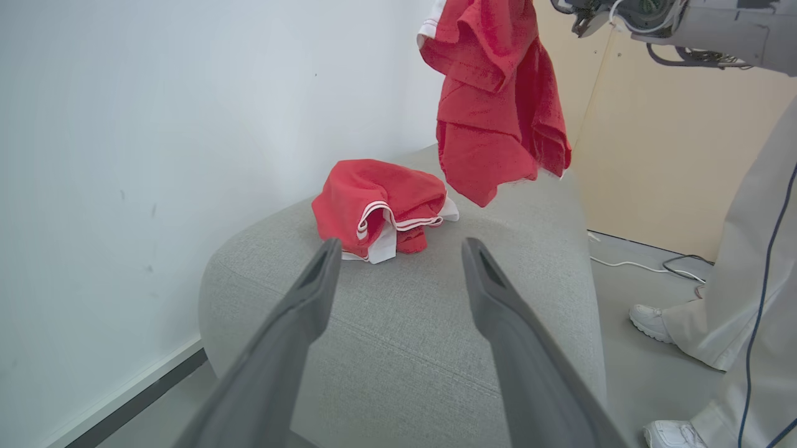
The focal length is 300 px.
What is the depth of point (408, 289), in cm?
37.4
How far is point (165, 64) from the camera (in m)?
0.413
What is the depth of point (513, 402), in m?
0.075
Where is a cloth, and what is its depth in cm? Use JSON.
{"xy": [380, 200], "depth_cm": 35.0}
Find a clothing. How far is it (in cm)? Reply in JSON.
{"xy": [710, 324], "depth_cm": 68.4}
